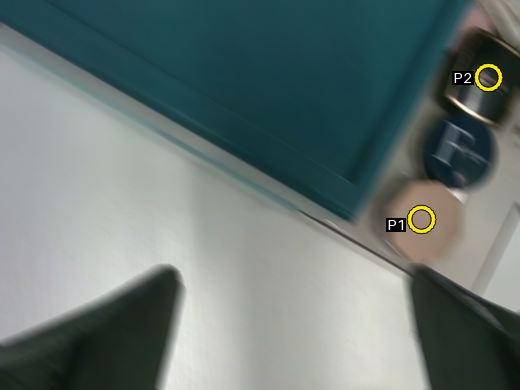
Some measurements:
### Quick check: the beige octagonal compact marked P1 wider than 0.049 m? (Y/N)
Y

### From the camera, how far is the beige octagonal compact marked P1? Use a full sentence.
Measured from the camera, the beige octagonal compact marked P1 is 0.33 m away.

